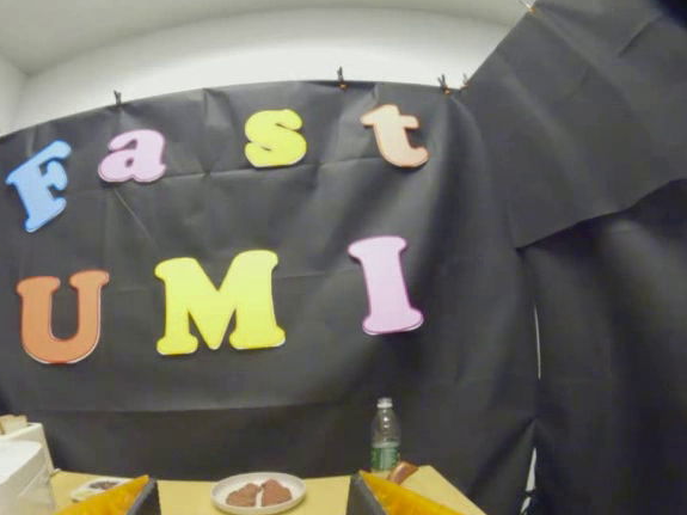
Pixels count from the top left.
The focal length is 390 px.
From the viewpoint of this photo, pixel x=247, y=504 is 0.584 metres away.
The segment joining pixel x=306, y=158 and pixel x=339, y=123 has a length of 0.225 metres.
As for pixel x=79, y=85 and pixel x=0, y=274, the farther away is pixel x=79, y=85.
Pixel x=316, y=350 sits 0.981 metres from the camera.
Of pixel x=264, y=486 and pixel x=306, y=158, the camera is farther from pixel x=306, y=158.
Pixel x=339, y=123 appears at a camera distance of 1.302 metres.
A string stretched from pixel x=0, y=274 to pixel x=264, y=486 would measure 1.052 metres.
